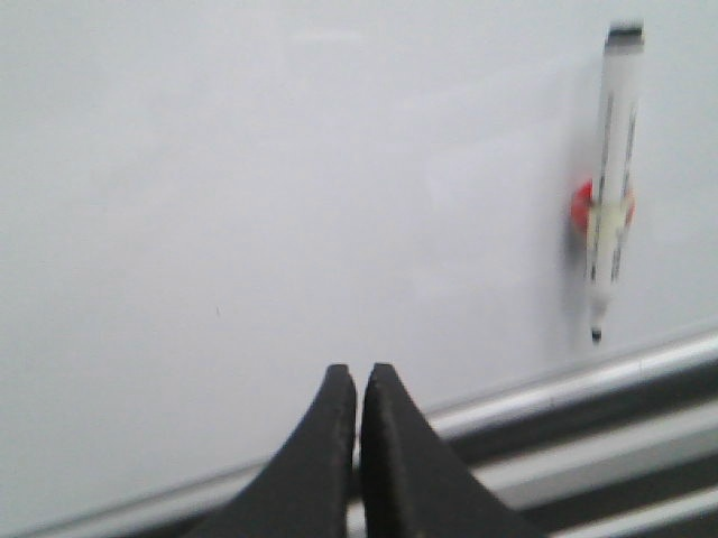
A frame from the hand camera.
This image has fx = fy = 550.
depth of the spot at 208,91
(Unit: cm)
I'd say 24.4 centimeters.
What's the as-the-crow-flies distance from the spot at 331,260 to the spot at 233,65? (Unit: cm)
I'd say 10.0 centimeters.
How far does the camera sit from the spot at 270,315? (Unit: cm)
About 28.1 centimeters from the camera.
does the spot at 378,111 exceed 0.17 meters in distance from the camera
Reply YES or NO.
YES
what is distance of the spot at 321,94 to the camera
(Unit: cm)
About 24.7 centimeters.
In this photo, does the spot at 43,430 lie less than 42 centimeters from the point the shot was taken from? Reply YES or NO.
YES
